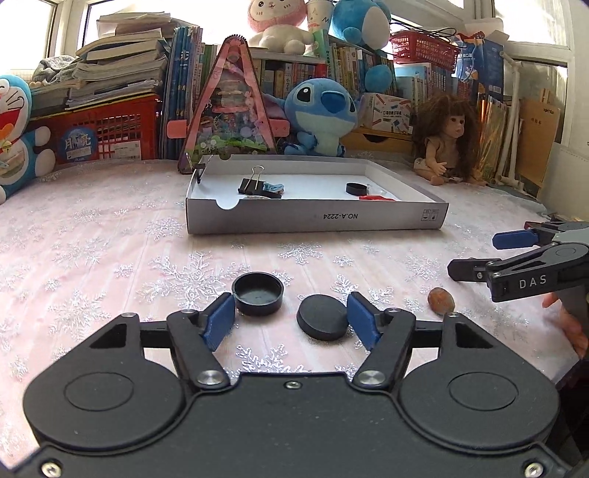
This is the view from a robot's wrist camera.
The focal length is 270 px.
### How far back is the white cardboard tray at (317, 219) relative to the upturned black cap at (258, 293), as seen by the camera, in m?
0.09 metres

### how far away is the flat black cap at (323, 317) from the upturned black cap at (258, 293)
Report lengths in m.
0.05 metres

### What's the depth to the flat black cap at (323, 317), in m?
0.16 metres

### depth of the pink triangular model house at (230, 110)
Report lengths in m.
0.44 metres

